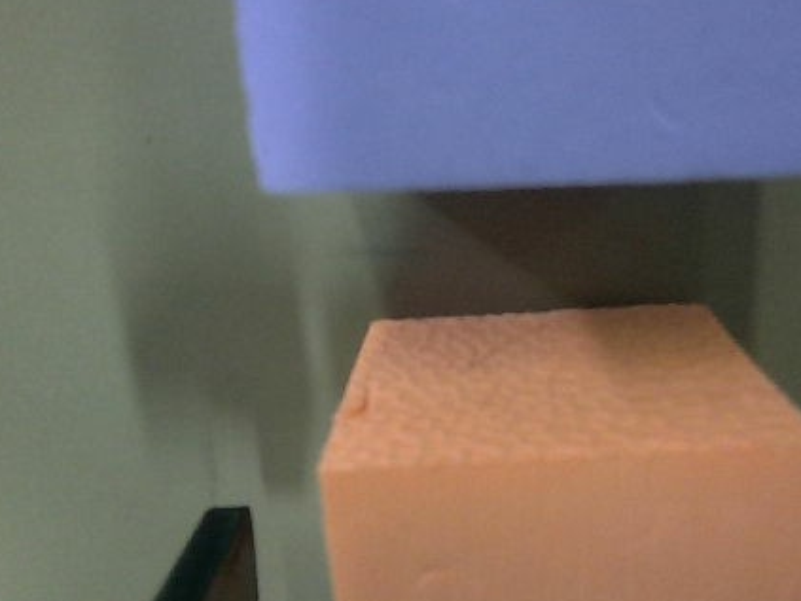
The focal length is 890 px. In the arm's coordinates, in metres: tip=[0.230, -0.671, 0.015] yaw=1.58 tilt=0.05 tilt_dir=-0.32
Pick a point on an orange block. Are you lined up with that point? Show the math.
Orange block: at (572, 503)
Going straight down, the gripper lands at: (520, 523)
Error right in the image ≈ 0.004 m
Error up in the image ≈ 0.028 m
Image right, in the arm's axes = (cos(yaw), sin(yaw)) = (cos(1.58), sin(1.58)) = (-0.009, 1.000)
Image up, in the arm's axes = (-sin(yaw), cos(yaw)) = (-1.000, -0.009)
Move = error right × image right + error up × image up = 0.004 × (-0.009, 1.000) + 0.028 × (-1.000, -0.009) = (-0.028, 0.004) m
Target = tip + move = (0.230, -0.671) + (-0.028, 0.004) = (0.202, -0.667) m
Distance to move = √((-0.028)² + 0.004²) = 0.028 m
Lined up (within 0.02 m)? 0.028 ≥ 0.02, so no
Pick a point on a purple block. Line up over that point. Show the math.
Purple block: at (546, 19)
Going straight down, the gripper lands at: (520, 523)
Error right in the image ≈ 0.001 m
Error up in the image ≈ 0.083 m
Image right, in the arm's axes = (cos(yaw), sin(yaw)) = (cos(1.58), sin(1.58)) = (-0.009, 1.000)
Image up, in the arm's axes = (-sin(yaw), cos(yaw)) = (-1.000, -0.009)
Move = error right × image right + error up × image up = 0.001 × (-0.009, 1.000) + 0.083 × (-1.000, -0.009) = (-0.083, 0.000) m
Target = tip + move = (0.230, -0.671) + (-0.083, 0.000) = (0.147, -0.671) m
Distance to move = √((-0.083)² + 0.000²) = 0.083 m
Lined up already (within 0.02 m)? 0.083 ≥ 0.02, so no
